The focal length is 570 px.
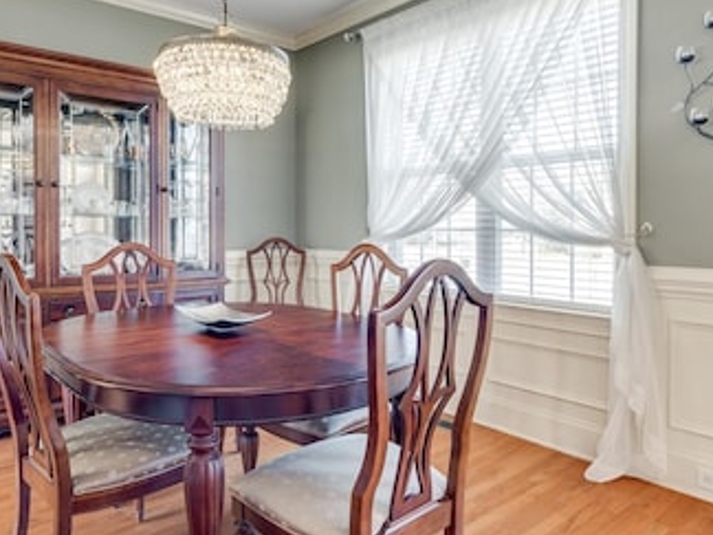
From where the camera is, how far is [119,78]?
303 centimetres

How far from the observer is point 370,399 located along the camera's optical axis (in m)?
1.23

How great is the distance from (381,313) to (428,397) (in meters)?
0.30

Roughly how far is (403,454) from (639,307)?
1.53 metres

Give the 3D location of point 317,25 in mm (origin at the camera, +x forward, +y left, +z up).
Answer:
(4039, 283, 1781)

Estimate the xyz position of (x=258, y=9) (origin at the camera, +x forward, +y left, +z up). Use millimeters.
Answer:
(3765, 670, 1770)

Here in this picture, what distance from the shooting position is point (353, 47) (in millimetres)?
3836

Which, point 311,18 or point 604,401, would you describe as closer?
point 604,401

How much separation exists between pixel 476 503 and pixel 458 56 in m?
2.25

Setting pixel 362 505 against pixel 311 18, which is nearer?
pixel 362 505

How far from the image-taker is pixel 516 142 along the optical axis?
2.85m

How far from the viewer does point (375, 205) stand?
144 inches

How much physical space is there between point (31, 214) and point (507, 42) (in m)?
2.59

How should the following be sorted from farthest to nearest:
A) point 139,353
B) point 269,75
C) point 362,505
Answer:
point 269,75
point 139,353
point 362,505

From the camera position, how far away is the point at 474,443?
2925 mm

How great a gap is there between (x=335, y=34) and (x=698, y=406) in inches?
124

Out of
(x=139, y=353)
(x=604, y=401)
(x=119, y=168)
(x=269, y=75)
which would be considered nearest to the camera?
(x=139, y=353)

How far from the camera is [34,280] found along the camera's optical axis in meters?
2.87

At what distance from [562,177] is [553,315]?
0.68 metres

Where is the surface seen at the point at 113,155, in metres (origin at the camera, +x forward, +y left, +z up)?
(3.23, 1.41, 0.66)

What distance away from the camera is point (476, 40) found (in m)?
2.97

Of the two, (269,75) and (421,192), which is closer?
(269,75)

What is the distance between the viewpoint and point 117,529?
212 centimetres
